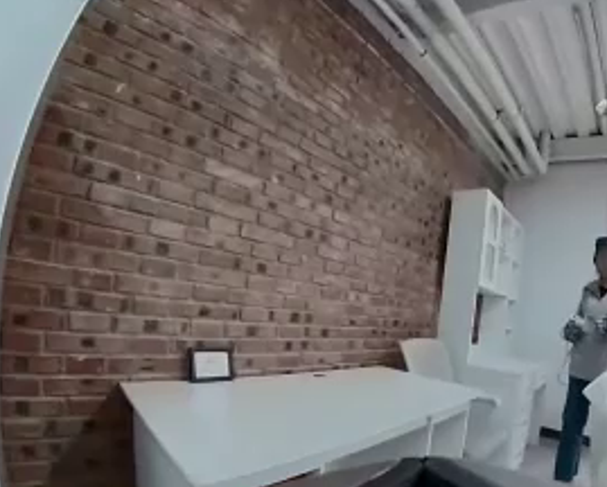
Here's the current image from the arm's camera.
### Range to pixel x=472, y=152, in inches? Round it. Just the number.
101

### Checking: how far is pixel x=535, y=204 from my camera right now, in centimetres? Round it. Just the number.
282

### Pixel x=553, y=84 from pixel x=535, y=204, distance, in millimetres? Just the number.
1203

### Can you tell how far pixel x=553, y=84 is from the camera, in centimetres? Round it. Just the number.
211

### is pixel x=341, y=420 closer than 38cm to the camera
Nope.

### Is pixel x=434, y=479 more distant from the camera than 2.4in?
Yep.

